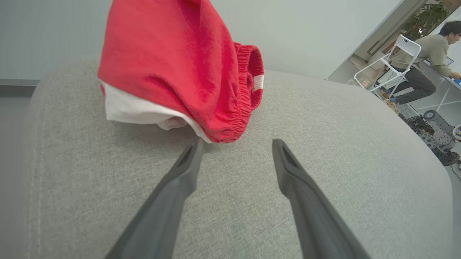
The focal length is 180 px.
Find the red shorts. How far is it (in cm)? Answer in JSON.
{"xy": [180, 68], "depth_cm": 12.0}
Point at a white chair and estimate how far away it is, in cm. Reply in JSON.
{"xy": [404, 45], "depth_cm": 200.9}
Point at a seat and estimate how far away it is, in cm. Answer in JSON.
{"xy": [324, 162], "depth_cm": 23.1}
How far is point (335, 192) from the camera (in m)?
0.203
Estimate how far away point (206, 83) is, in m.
0.124
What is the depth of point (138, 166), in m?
0.141
